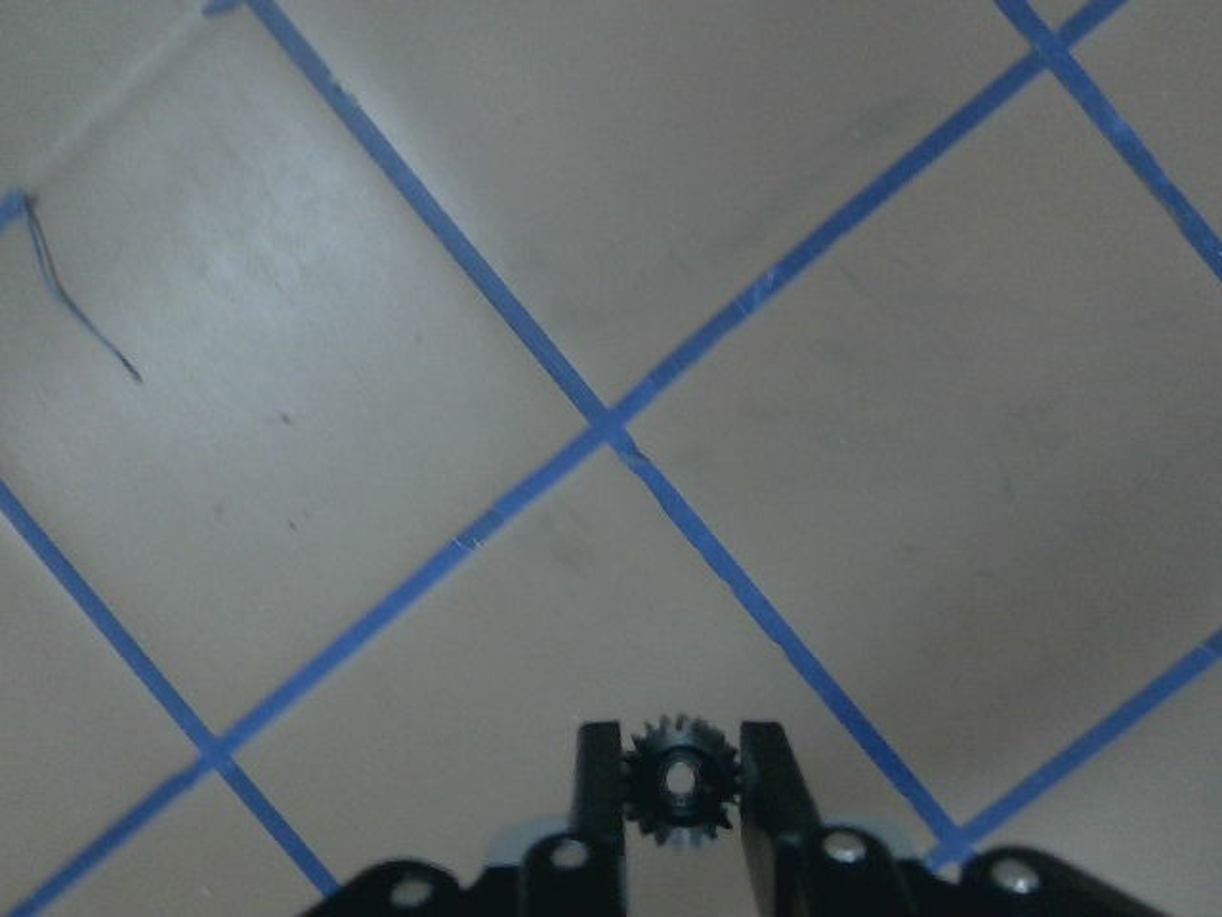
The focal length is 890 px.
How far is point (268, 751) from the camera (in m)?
0.411
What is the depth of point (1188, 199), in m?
0.359
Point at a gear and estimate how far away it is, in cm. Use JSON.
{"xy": [680, 768], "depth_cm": 16.1}
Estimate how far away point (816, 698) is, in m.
0.388
